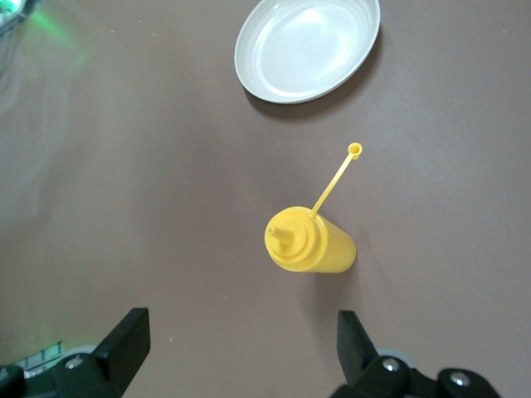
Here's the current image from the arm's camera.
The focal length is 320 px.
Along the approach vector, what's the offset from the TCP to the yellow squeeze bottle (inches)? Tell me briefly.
Close to 2.2 inches.
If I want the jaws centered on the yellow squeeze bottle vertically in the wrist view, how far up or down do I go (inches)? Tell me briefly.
About 1.0 inches up.
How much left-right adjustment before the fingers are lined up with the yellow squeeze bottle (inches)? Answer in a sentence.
That's 1.4 inches right.
